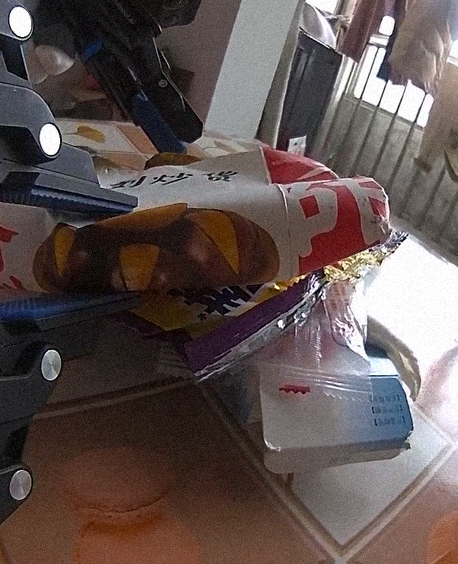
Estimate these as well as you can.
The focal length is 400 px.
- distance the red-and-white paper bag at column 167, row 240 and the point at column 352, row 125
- 110.1 in
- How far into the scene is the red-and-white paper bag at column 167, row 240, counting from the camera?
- 4.0 in
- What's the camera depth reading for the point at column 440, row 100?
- 74.1 in
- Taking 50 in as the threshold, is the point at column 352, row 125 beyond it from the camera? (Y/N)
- Y
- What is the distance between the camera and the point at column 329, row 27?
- 85.8 in
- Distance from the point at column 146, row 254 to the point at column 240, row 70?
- 59.0 in
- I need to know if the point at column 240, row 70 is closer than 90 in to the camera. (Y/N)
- Y
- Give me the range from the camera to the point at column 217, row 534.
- 4.8 in
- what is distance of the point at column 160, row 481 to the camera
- 5.3 in
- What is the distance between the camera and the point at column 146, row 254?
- 4.0 in
